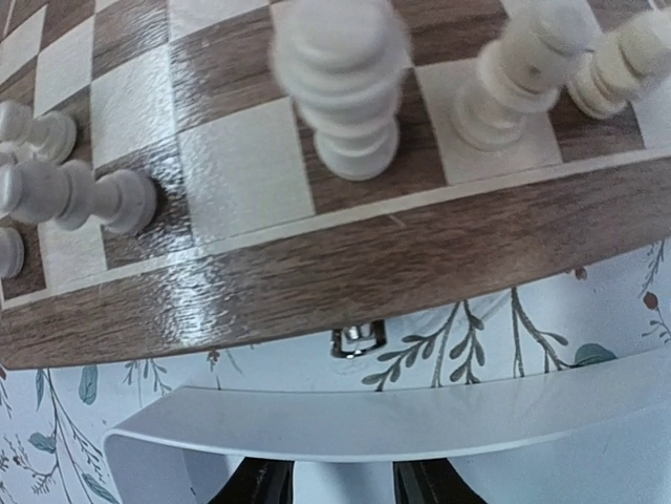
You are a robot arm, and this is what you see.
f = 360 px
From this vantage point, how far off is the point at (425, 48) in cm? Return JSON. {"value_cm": 7.6}
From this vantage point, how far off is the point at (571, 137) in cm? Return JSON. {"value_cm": 7.3}
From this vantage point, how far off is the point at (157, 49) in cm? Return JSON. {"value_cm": 8.3}
